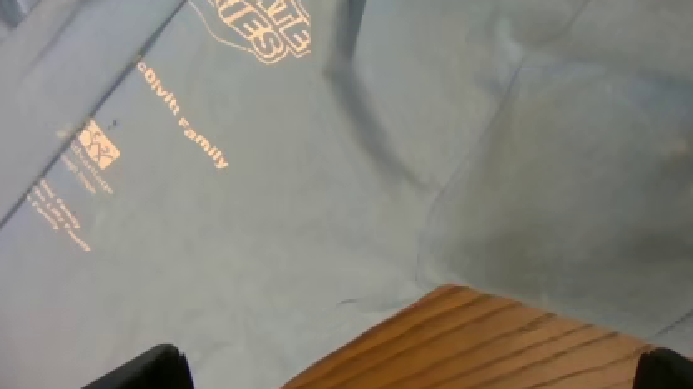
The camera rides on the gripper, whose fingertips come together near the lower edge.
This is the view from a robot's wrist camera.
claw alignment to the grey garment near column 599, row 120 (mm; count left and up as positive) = [-70, 7]
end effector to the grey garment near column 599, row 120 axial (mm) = 121
